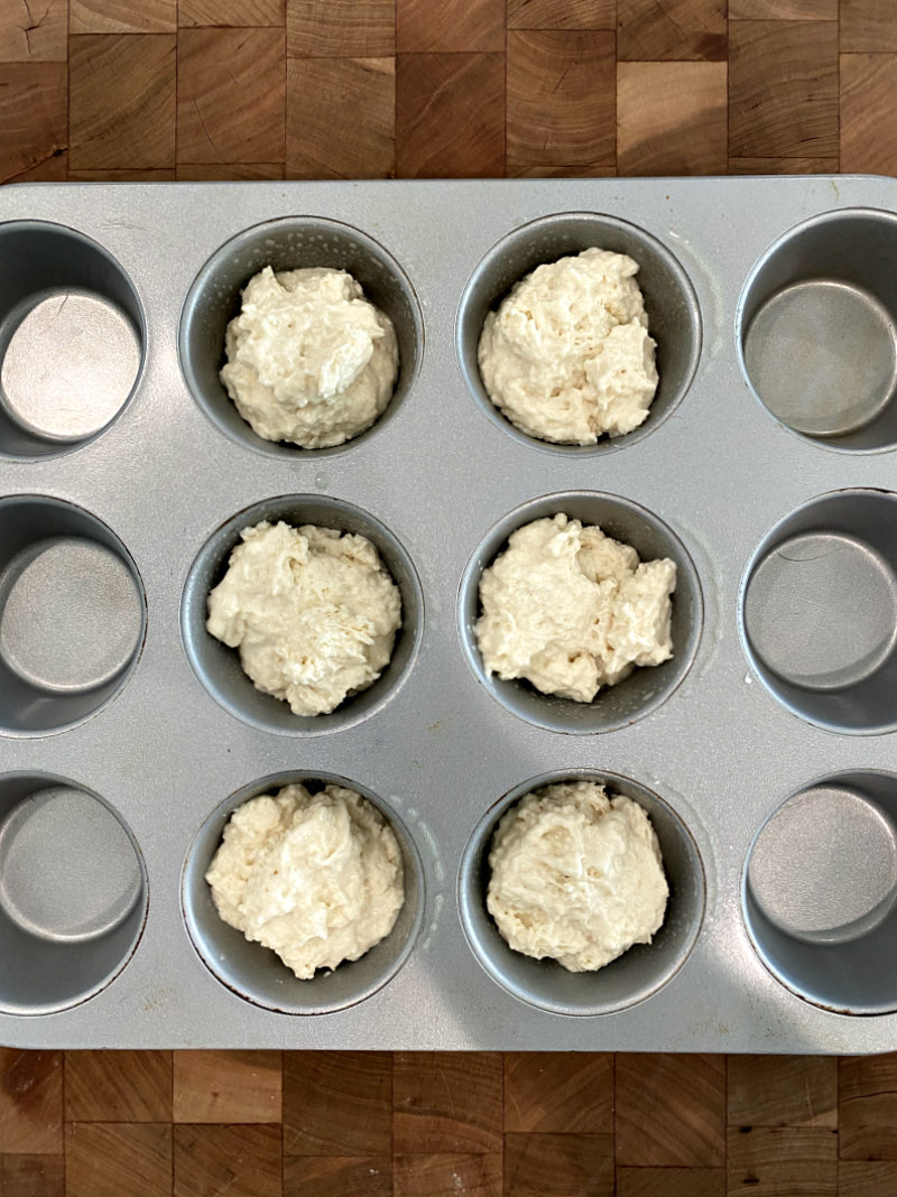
Q: What's the raw dough at x=310, y=875's width?
A: 5.5 centimetres
Q: In the real world, how wide is the muffin cup at x=620, y=970?
A: 7.2 centimetres
Q: How much distance separates the camera from the raw dough at x=310, y=875?
A: 29.6 centimetres
Q: Distance of the muffin cup at x=620, y=970 from the lens?
A: 31.3 centimetres
